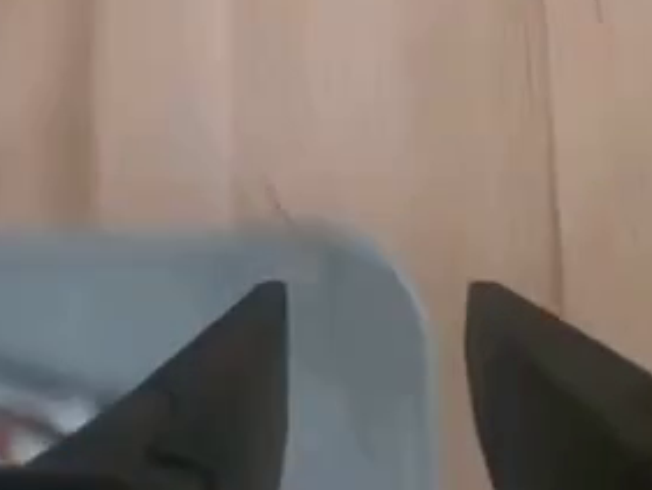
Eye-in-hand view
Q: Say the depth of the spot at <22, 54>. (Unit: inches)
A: 9.0 in
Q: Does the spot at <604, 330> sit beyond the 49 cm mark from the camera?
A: Nope
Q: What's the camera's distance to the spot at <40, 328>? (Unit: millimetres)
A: 226 mm
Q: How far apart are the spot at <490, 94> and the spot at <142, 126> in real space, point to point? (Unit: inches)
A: 4.1 in
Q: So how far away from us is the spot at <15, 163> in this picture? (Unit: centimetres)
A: 22.8 cm
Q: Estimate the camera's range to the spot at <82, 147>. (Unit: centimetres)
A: 22.6 cm
